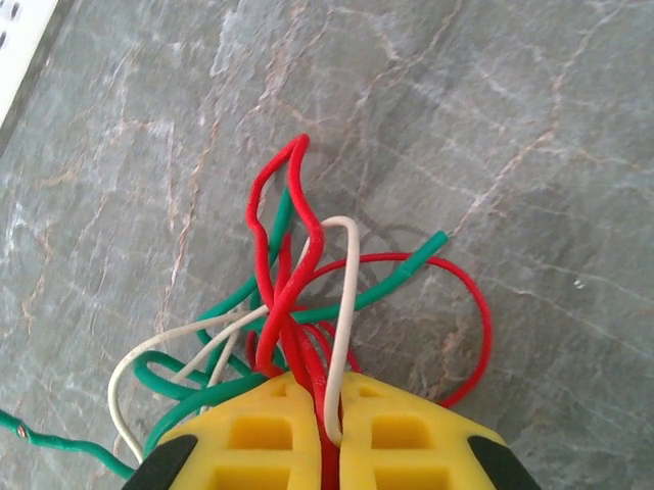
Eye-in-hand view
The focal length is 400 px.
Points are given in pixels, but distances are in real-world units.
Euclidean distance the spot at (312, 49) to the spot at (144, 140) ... 2.6 in.
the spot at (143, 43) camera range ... 5.4 in.
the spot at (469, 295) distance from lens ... 3.7 in.
